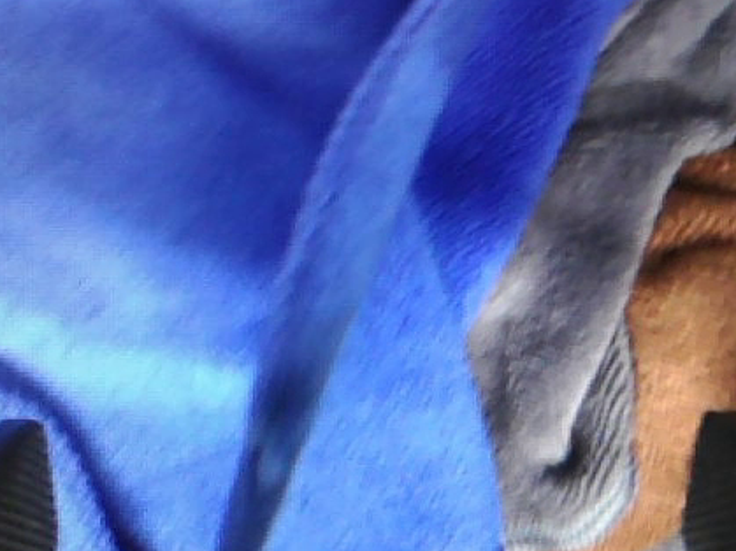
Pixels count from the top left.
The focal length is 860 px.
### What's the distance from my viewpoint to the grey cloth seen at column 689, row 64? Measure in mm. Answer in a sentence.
The distance from the camera to the grey cloth seen at column 689, row 64 is 152 mm.

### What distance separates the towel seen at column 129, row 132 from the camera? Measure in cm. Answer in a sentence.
The camera sees the towel seen at column 129, row 132 at a depth of 15.9 cm.

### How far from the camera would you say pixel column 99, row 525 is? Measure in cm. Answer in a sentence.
In camera coordinates, pixel column 99, row 525 has a depth of 18.1 cm.

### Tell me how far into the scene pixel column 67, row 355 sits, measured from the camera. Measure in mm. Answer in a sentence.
In this image, the depth of pixel column 67, row 355 is roughly 171 mm.

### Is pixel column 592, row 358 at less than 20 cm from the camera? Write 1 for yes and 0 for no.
1

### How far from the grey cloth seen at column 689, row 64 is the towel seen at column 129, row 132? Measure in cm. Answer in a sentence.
The towel seen at column 129, row 132 and the grey cloth seen at column 689, row 64 sit about 10.1 cm from each other.

